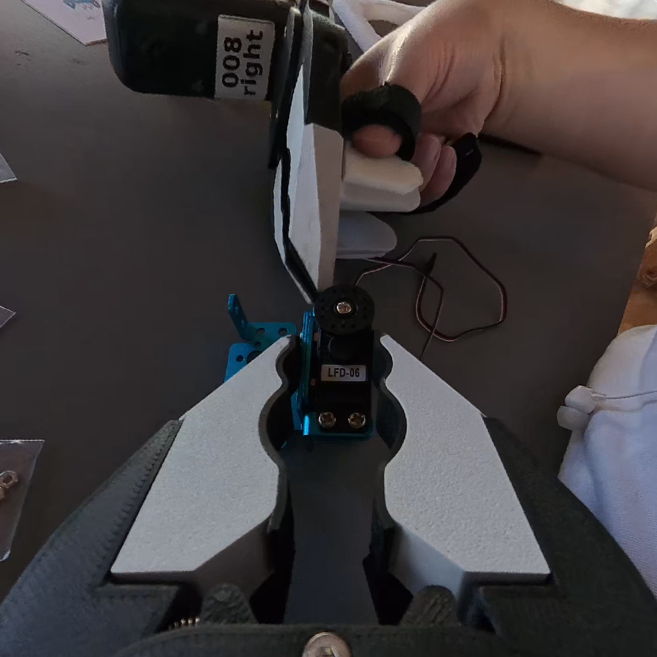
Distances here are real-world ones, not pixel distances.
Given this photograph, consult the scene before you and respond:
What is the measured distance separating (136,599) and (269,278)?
172mm

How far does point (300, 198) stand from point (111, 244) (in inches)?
4.00

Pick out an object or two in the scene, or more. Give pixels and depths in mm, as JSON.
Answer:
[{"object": "black servo", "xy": [344, 378], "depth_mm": 137}, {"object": "blue metal bracket", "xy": [258, 336], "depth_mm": 183}, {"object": "dark table", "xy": [127, 230], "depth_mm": 211}]

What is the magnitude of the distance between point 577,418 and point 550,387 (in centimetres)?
2.9

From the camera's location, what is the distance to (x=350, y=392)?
13.8 cm

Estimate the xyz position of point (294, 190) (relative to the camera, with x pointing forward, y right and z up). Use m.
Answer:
(0.166, -0.013, 0.052)

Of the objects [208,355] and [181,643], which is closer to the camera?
[181,643]

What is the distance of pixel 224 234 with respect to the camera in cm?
22.7

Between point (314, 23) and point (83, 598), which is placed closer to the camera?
point (83, 598)

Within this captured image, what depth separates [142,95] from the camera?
0.918 ft

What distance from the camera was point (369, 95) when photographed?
186mm

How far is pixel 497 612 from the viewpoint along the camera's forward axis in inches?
2.10

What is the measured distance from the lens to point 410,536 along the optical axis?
6.5 cm

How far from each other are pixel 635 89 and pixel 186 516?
330 millimetres

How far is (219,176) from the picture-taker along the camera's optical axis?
25.4cm

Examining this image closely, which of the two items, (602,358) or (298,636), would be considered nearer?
(298,636)

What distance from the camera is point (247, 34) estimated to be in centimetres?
22.9

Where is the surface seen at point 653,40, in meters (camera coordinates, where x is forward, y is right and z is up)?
(0.252, 0.189, 0.164)
